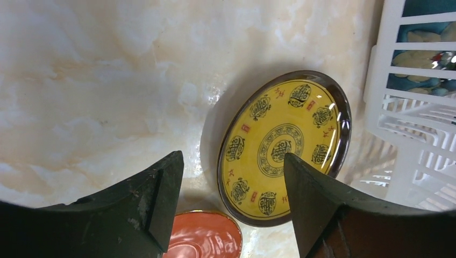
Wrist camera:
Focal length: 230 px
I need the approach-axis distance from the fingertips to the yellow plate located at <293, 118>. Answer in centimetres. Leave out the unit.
6.5
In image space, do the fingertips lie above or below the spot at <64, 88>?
below
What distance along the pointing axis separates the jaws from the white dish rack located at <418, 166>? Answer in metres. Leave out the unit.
0.023
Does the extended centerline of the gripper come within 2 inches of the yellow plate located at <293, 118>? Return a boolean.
false
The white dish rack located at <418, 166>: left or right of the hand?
right
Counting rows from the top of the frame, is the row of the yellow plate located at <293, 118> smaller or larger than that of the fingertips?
smaller
